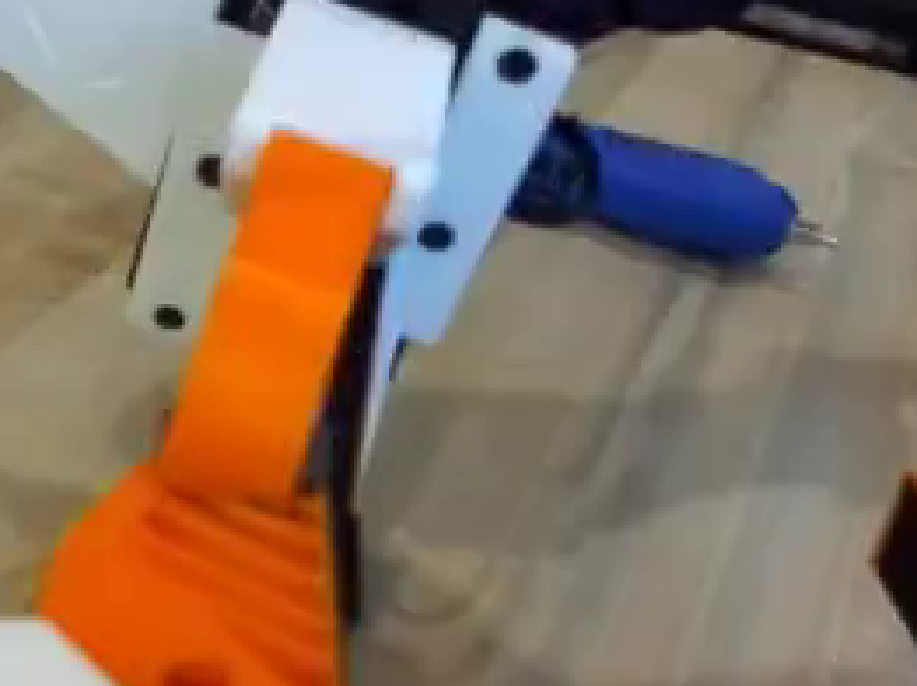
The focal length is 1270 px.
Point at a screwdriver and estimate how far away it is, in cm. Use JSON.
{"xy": [659, 190], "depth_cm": 60.7}
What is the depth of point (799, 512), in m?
0.47
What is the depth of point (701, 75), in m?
0.83
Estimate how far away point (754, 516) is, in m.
0.46
